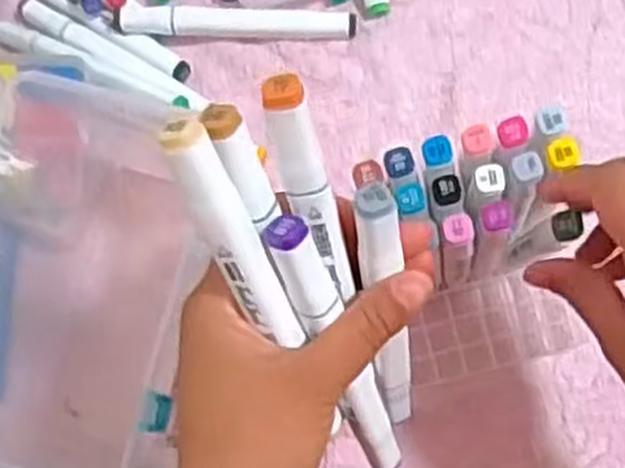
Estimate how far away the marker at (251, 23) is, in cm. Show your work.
Opposite edges: (117, 20), (356, 29)
Real size across the line of sight ≈ 15.2 cm
Size in the image = √((356 − 117)² + (29 − 20)²) = 239 px
Focal length ≈ 870 px
Distance from the camera = focal length × real size ÷ size in the image = 870 × 15.2 ÷ 239 = 55.3 cm
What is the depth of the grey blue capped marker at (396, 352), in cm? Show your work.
Opposite edges: (370, 180), (401, 424)
Real size across the line of sight ≈ 10.0 cm
Size in the image = √((401 − 370)² + (424 − 180)²) = 246 px
Distance from the camera = focal length × real size ÷ size in the image = 870 × 10.0 ÷ 246 = 35.4 cm
